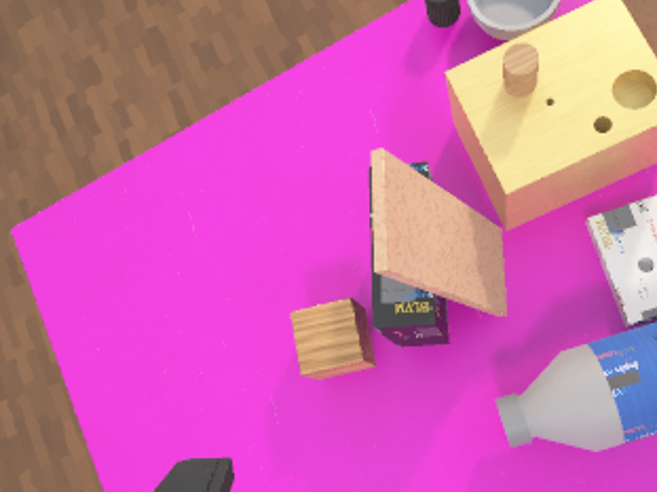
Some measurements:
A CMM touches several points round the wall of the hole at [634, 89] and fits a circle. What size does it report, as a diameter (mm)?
25
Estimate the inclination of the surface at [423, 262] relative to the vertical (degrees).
21
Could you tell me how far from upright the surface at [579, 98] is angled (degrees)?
90
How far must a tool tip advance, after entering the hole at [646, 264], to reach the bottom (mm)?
9
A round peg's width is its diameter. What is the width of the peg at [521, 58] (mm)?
20
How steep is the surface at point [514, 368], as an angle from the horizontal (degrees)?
0
